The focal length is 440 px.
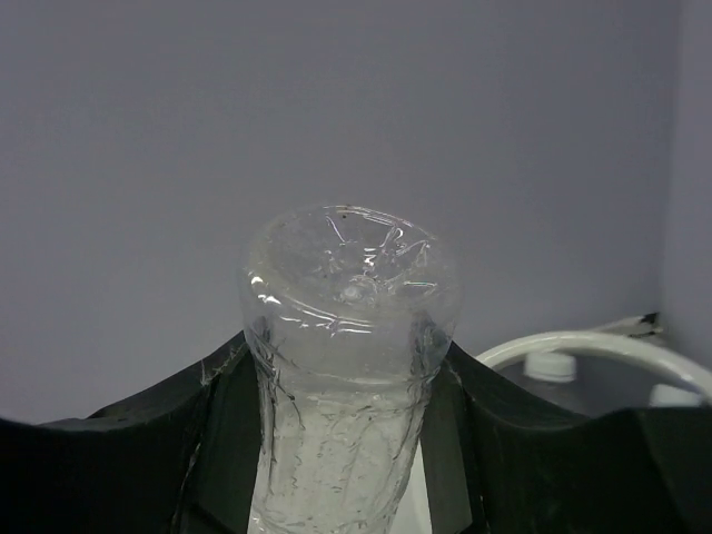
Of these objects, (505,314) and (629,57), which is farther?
(505,314)

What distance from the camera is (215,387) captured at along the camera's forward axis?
0.089m

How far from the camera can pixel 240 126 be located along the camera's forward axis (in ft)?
1.505

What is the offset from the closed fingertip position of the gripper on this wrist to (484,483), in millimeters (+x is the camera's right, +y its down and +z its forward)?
(21, 8, -93)

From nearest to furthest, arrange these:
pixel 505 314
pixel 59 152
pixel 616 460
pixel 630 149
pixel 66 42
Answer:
pixel 616 460 < pixel 66 42 < pixel 59 152 < pixel 630 149 < pixel 505 314

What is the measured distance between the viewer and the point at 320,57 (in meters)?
0.426

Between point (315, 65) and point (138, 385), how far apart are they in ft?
1.900

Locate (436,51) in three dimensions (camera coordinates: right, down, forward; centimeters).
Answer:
(7.9, -21.9, 43.9)

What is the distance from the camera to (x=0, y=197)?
19.19 inches

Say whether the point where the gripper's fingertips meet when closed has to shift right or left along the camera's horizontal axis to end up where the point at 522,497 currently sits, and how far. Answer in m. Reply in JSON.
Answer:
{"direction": "right", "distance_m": 0.026}

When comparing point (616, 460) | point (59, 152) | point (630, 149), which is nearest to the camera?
point (616, 460)

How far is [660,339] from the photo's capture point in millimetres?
694

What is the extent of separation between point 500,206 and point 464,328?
0.220 meters

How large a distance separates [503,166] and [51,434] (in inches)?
22.42

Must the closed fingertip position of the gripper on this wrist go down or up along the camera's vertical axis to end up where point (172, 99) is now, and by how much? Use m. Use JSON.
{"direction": "up", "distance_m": 0.187}

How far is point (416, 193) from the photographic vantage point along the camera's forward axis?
0.561 metres

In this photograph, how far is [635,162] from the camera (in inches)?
21.73

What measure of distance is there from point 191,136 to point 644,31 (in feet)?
1.568

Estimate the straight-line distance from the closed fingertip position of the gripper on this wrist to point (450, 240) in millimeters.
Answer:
478

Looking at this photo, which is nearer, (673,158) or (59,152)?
(59,152)

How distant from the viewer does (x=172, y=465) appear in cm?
6.6

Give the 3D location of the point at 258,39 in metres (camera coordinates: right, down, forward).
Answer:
(-0.093, -0.214, 0.406)

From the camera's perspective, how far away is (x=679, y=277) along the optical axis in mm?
613

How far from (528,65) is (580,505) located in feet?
1.665

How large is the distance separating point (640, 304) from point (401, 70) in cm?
53.5

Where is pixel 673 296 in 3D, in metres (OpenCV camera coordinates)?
(0.467, 0.039, 0.644)

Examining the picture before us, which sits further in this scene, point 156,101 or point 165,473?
point 156,101
